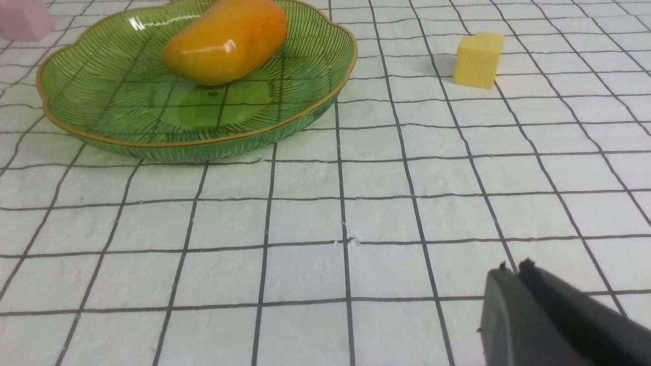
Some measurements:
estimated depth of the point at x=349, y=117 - 14.6 inches.
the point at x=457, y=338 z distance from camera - 9.2 inches.
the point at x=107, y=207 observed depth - 12.0 inches.
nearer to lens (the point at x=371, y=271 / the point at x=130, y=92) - The point at x=371, y=271.
